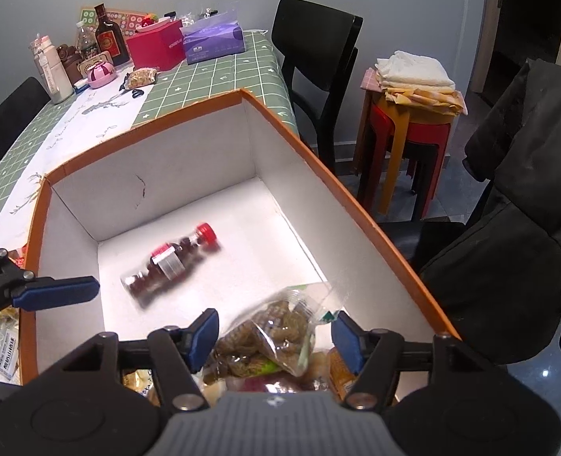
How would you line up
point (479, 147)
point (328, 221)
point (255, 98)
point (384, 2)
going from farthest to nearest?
point (384, 2) > point (479, 147) > point (255, 98) > point (328, 221)

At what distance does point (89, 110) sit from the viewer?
57.4 centimetres

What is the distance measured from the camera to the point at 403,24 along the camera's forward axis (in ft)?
2.778

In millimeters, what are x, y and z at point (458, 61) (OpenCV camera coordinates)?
(755, -722, 947)

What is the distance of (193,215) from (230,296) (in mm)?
110

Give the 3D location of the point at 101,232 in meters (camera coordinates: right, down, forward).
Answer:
(-0.202, 0.002, 0.290)

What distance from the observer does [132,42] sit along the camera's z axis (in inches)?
22.92

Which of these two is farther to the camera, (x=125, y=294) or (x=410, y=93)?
(x=410, y=93)

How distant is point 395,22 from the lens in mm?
844

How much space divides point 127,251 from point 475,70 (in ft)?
9.477

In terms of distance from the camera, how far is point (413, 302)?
12.9 cm

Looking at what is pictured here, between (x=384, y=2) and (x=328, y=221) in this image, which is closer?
(x=328, y=221)

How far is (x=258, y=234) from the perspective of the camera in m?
0.292

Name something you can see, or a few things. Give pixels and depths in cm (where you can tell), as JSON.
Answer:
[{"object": "box", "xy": [343, 185]}, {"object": "bottle", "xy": [172, 262], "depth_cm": 24.9}]

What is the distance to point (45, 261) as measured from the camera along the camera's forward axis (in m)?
0.176

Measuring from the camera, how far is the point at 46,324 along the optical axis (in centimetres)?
14.6

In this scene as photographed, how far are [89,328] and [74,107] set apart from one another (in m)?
0.720

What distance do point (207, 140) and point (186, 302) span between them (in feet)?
0.518
